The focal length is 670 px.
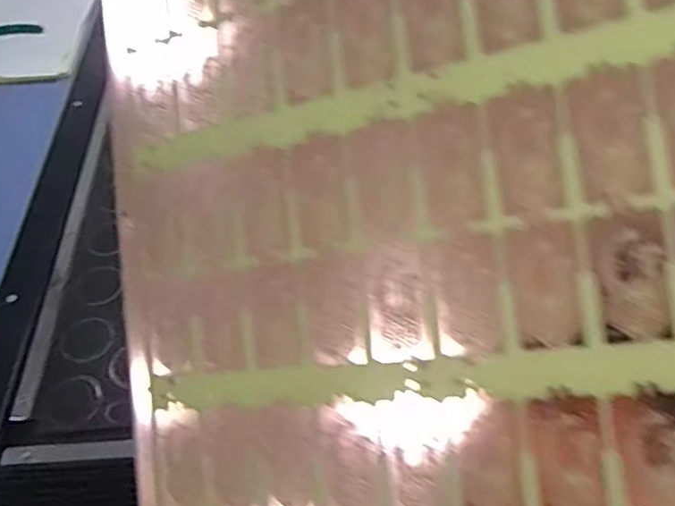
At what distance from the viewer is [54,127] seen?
733 millimetres

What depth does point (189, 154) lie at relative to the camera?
294 millimetres

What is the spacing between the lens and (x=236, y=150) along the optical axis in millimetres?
287

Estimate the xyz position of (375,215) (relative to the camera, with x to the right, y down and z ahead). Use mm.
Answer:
(14, -14, 254)

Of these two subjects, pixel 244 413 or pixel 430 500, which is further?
pixel 244 413

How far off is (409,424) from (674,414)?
0.09 m

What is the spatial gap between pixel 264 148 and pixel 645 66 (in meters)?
0.14

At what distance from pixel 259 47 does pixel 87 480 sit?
1.044 ft

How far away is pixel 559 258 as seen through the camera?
0.23 meters

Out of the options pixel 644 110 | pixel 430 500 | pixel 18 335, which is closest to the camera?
pixel 644 110

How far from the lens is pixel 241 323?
0.28m

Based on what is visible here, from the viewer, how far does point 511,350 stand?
0.763 ft

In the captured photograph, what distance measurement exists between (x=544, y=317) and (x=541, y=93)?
0.08 m

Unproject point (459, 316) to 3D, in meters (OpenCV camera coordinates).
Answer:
(0.043, 0.023, 0.239)

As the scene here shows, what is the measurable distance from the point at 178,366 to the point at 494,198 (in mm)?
149

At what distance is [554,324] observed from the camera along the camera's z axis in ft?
0.74

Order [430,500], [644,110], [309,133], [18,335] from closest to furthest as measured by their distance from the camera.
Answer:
[644,110], [430,500], [309,133], [18,335]

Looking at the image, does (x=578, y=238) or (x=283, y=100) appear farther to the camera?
(x=283, y=100)

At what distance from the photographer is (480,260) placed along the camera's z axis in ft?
0.78

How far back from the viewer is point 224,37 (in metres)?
0.29

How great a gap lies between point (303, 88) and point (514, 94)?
8.5cm

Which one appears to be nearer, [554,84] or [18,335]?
[554,84]

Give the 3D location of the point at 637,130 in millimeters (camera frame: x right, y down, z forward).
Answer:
(96, -39, 219)
